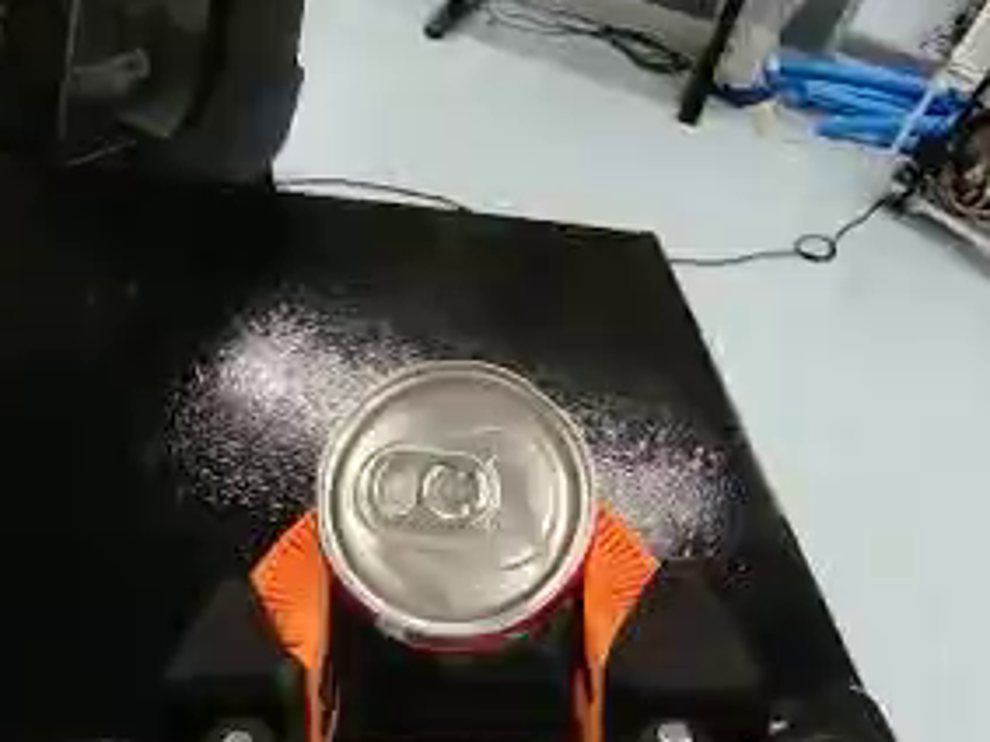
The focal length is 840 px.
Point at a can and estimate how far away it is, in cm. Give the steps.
Location: (460, 474)
Edge pixels: (357, 405), (555, 603)
Apparent span = sqrt((555 - 357)^2 + (603 - 405)^2) = 280 px
True span ≈ 5.7 cm
Distance from the camera = focal length * true span / apparent span = 840 * 5.7 / 280 = 17.1 cm
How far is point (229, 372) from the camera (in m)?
0.40
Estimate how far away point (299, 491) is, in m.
0.36
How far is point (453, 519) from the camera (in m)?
0.17
